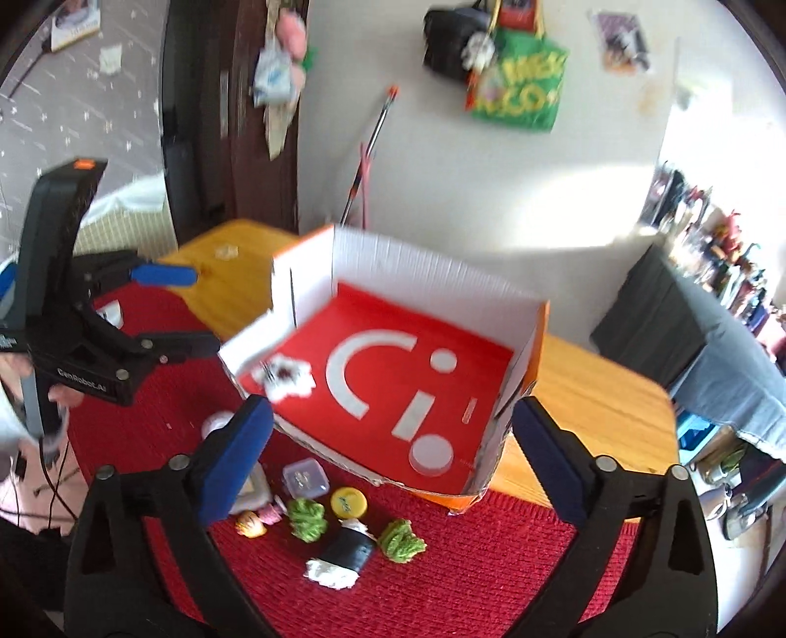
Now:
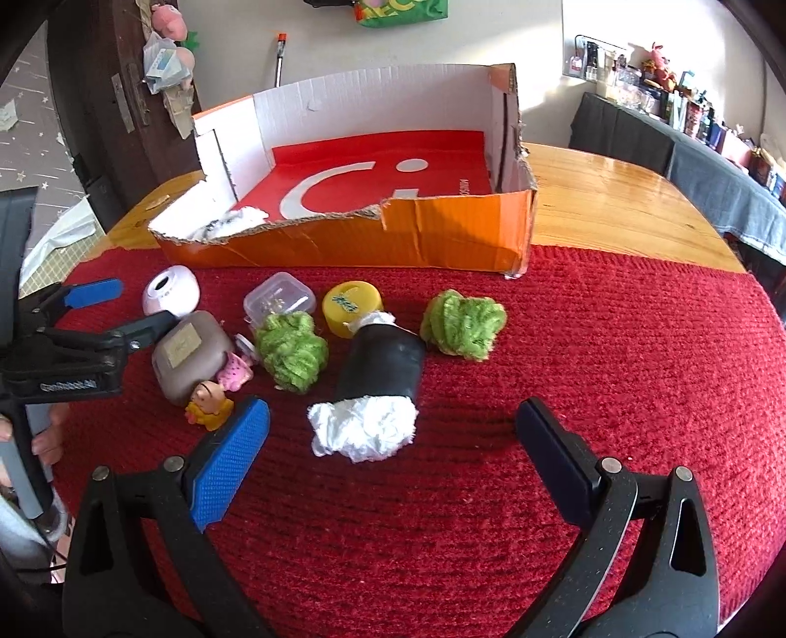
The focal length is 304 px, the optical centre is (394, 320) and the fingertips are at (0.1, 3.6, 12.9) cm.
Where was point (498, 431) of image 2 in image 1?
[393, 595]
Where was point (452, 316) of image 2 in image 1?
[393, 546]
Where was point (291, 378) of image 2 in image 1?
[302, 537]
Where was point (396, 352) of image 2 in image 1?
[359, 550]
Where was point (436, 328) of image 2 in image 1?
[384, 545]
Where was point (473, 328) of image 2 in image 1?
[402, 553]
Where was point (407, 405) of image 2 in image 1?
[354, 574]
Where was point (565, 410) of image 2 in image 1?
[433, 599]
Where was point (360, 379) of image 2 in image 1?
[337, 556]
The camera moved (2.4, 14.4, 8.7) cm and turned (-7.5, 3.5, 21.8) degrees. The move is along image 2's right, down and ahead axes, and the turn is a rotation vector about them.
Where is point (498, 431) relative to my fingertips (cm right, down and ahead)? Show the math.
Same point in image 1: (393, 595)
Lens distortion: too large to triangulate
Depth ≈ 11.8 cm
Right of the camera ≈ 4.4 cm
Down from the camera ≈ 4.7 cm
Offset = (right, down, depth) - fingertips = (4.4, 4.7, 11.8) - (0.1, 3.6, 12.9) = (4.3, 1.1, -1.1) cm
Between the fingers? maybe
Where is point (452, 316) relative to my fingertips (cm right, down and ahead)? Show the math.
Same point in image 1: (393, 546)
Lens distortion: too large to triangulate
Depth ≈ 13.2 cm
Right of the camera = (x - centre x) · depth / focal length = (452 - 394) · 13.2 / 304 = 2.5 cm
Down from the camera = (y - centre y) · depth / focal length = (316 - 320) · 13.2 / 304 = -0.2 cm
Offset = (right, down, depth) - fingertips = (2.5, -0.2, 13.2) - (0.1, 3.6, 12.9) = (2.4, -3.8, 0.3) cm
Between the fingers? no
